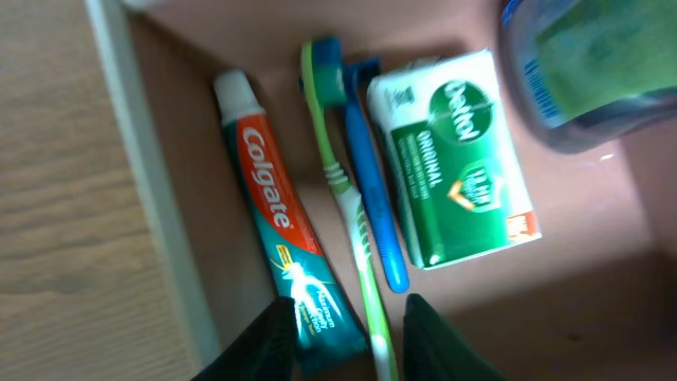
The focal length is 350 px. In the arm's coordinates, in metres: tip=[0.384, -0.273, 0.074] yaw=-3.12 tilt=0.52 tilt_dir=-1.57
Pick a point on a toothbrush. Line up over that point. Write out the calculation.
Toothbrush: at (321, 52)
Where the gripper would land: (337, 270)
Gap right in the image ≈ -0.008 m
Gap up in the image ≈ 0.098 m
Image right, in the arm's axes = (cos(yaw), sin(yaw)) = (cos(-3.12), sin(-3.12)) = (-1.000, -0.022)
Image up, in the arm's axes = (-sin(yaw), cos(yaw)) = (0.022, -1.000)
Move = gap right · image right + gap up · image up = -0.008 · (-1.000, -0.022) + 0.098 · (0.022, -1.000) = (0.010, -0.098) m
Goal = tip + move = (0.384, -0.273) + (0.010, -0.098) = (0.394, -0.371) m
Distance to move = √(0.010² + (-0.098)²) = 0.099 m
Lined up already (within 0.02 m)? 0.099 ≥ 0.02, so no
